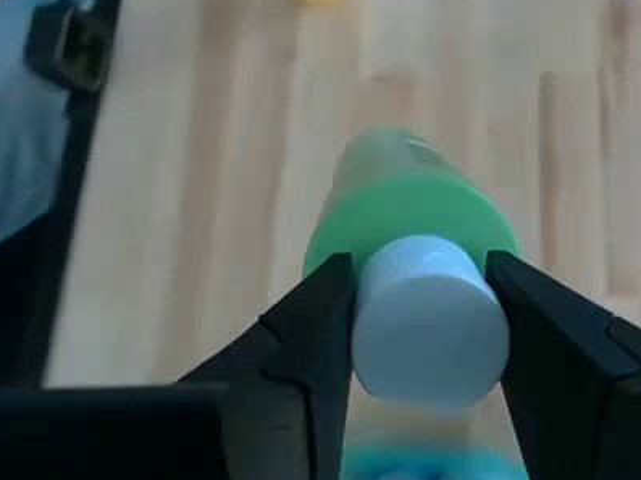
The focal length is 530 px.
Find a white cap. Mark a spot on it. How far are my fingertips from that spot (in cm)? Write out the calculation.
Where the fingertips would meet: at (432, 280), depth ≈ 10.9 cm
White cap: at (428, 330), depth ≈ 8.9 cm
Ahead = object depth − fingertip depth = 8.9 − 10.9 = -2.0 cm
Right of the fingertips ≈ -0.3 cm
Down from the fingertips ≈ 0.5 cm
Distance = √(ahead² + right² + down²) = √((-2.0)² + (-0.3)² + 0.5²) = 2.1 cm
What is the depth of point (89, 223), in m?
0.361
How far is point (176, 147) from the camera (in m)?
0.373
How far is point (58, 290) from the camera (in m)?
0.351
